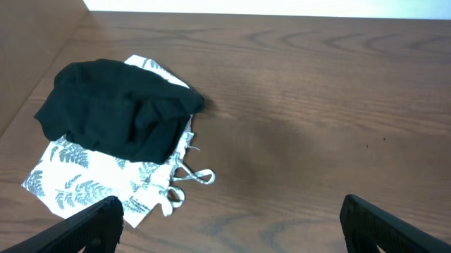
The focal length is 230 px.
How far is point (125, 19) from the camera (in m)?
0.680
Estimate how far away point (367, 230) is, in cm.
7.7
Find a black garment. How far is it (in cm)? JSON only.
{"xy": [120, 112], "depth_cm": 33.5}
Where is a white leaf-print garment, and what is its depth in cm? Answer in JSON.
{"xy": [77, 176], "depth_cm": 36.3}
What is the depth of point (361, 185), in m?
0.397
